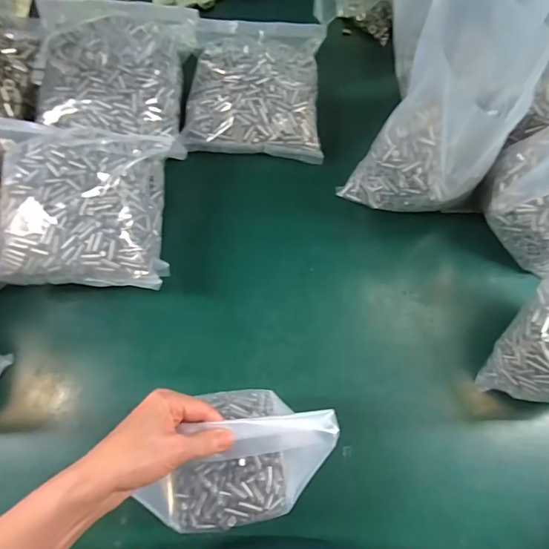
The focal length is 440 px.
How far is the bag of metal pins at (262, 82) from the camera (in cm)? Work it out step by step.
Edge pixels: (253, 22), (253, 153)
Real size ~ 17.3 cm
Size in the image = 153 - 22 = 131 px
Depth = focal length * real size / size in the image = 440 * 17.3 / 131 = 58.1 cm
